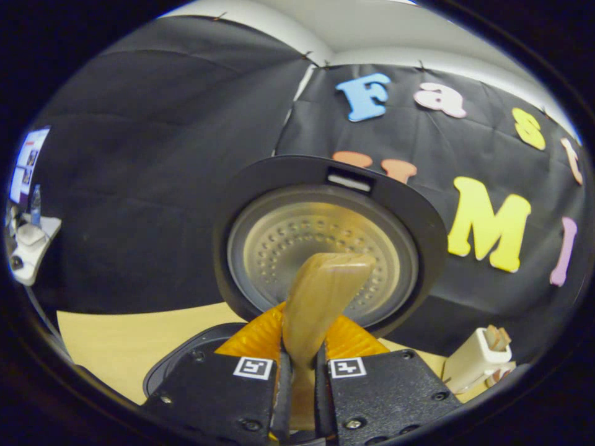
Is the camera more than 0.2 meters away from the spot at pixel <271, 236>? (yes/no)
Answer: no
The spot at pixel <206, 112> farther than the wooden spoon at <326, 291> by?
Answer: ~0.623 meters
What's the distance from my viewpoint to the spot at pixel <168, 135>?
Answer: ~0.655 meters
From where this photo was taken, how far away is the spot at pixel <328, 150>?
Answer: ~0.774 meters
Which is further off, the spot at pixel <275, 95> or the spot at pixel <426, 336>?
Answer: the spot at pixel <275, 95>
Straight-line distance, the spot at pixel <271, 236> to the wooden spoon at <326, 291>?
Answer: ~0.092 meters
